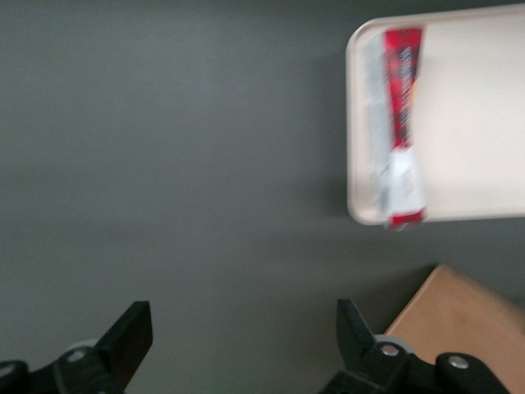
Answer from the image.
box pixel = (399,131)
